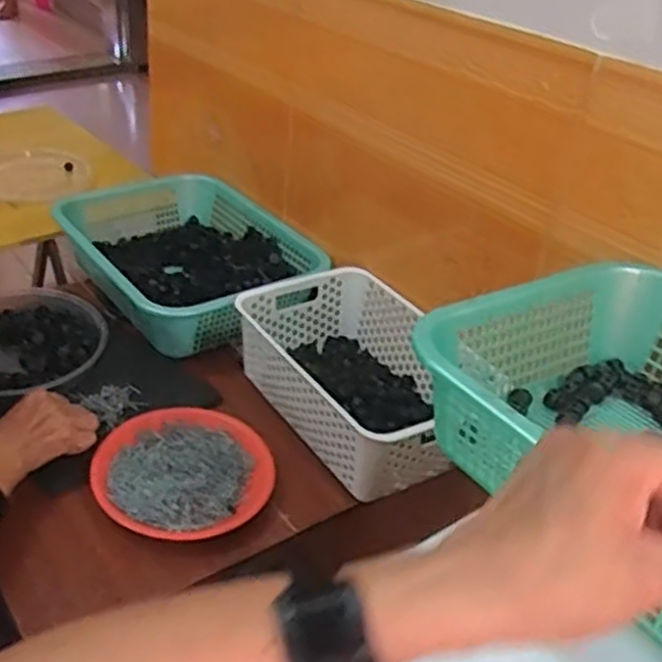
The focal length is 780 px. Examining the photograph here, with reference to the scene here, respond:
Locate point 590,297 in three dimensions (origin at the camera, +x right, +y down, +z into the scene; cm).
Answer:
(22.8, -3.0, 72.5)

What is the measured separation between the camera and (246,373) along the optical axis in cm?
100.7

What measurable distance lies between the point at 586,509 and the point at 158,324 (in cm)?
74.8

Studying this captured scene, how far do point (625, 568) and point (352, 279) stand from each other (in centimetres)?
77.1

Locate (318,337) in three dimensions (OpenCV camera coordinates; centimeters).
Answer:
(-2.0, 0.9, 109.3)

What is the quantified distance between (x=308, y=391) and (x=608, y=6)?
1.575 feet

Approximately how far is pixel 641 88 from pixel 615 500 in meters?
0.506

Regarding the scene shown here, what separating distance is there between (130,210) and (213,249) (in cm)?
17.4

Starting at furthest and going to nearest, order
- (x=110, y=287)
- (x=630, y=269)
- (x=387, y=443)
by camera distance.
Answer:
(x=110, y=287) > (x=387, y=443) > (x=630, y=269)

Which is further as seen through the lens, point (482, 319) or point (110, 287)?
point (110, 287)

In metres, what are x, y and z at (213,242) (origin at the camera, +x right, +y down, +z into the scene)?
(-0.199, -0.148, 1.292)

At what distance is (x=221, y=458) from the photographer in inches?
34.14

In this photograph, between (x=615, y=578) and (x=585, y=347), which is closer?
(x=615, y=578)

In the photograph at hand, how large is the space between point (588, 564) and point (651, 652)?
204 millimetres

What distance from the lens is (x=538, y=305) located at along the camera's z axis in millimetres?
687

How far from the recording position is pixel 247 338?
97.6 centimetres

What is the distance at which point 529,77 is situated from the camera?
2.668 feet

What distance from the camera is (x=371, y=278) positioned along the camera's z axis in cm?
107.2

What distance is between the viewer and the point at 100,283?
1110 mm

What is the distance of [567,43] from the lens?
76.3 centimetres

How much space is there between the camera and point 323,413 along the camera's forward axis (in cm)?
86.8

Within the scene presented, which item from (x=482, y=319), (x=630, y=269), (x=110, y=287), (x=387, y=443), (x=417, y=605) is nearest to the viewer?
(x=417, y=605)

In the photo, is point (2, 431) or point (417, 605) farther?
point (2, 431)
